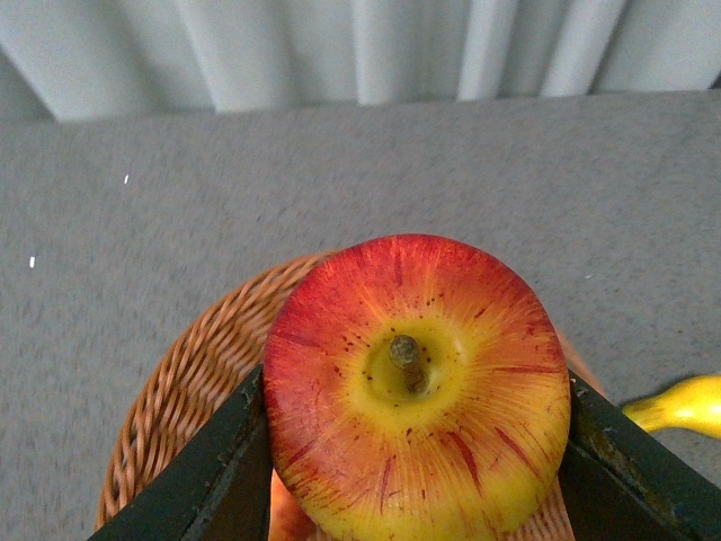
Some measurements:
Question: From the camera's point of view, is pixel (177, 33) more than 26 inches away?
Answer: no

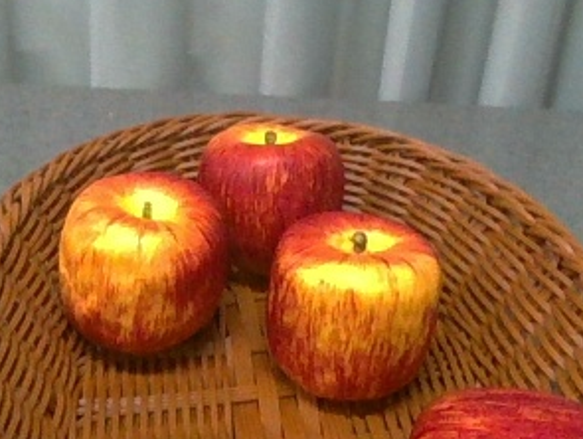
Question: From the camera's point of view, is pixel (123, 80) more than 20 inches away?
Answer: yes

